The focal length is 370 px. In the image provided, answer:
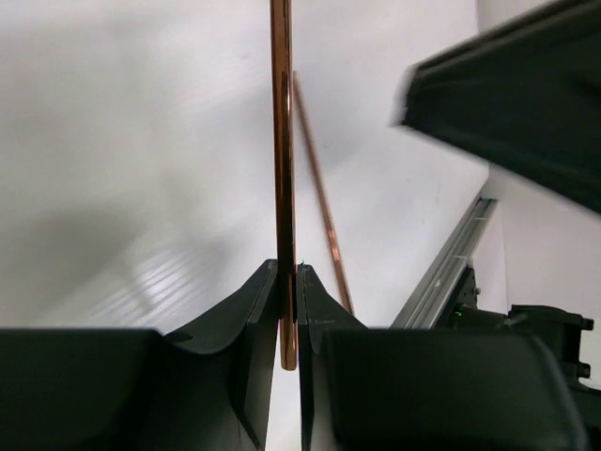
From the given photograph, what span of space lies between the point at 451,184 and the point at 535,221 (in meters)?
0.27

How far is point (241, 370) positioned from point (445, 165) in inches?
17.55

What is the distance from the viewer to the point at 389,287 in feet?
1.17

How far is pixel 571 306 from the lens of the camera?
2.240ft

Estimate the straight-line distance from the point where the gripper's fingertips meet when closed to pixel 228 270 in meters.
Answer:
0.07

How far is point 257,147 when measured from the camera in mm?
217

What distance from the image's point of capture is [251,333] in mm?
82

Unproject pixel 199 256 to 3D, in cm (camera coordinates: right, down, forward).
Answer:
(-5.2, 1.5, 19.0)

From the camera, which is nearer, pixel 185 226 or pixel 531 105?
pixel 531 105

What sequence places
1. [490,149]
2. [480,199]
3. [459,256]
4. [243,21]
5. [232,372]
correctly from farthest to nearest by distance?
[480,199] > [459,256] > [243,21] > [490,149] > [232,372]

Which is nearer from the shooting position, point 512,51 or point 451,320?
point 512,51

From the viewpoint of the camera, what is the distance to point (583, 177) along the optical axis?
3.28 inches

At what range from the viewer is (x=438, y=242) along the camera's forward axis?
0.45 m

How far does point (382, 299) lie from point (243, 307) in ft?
0.89

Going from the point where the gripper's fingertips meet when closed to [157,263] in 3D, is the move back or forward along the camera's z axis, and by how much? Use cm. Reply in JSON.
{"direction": "forward", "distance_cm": 2.3}

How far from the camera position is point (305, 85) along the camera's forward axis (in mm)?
246

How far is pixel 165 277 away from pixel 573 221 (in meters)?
0.67

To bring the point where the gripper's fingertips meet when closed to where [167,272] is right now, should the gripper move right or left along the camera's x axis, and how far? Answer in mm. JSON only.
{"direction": "left", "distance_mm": 58}

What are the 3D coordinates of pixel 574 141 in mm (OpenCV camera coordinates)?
(61, -19, 81)

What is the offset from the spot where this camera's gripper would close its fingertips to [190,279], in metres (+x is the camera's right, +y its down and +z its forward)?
(-0.050, 0.009, 0.037)

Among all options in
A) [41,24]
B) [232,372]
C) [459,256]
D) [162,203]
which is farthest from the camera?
[459,256]

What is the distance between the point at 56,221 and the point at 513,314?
1.531 ft

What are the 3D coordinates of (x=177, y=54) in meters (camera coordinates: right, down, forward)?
(-0.058, -0.083, 0.174)

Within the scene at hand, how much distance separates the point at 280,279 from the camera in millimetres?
122

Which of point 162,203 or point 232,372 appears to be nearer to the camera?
point 232,372

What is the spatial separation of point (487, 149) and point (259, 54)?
0.544ft

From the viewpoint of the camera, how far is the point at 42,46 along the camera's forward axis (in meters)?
0.13
